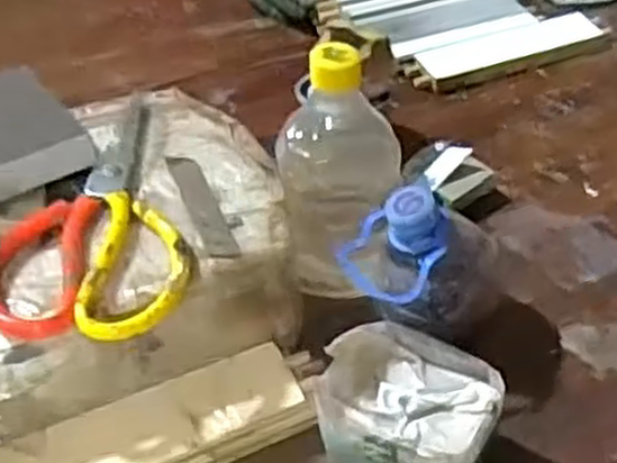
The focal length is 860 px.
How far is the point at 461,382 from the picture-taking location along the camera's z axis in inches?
20.03

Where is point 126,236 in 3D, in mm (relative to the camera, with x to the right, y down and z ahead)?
(-102, 5, 540)

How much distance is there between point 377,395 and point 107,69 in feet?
1.565

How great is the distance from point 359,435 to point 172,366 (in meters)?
0.134

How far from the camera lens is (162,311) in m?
0.500

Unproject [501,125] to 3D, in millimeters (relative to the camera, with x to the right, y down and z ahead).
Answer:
(174, -95, 761)

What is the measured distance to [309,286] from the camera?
614 millimetres

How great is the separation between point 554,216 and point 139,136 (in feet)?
1.019

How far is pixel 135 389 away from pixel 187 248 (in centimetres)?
9.4

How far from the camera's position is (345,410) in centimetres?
50.2

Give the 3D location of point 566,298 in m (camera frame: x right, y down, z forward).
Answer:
(0.192, 0.049, 0.615)

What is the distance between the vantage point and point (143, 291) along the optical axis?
519 mm

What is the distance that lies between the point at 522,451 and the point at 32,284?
304 millimetres

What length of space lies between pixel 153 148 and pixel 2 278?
131mm

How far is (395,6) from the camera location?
0.850m

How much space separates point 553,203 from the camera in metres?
0.691

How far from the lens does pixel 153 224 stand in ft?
1.779

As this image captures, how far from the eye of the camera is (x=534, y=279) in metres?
0.634
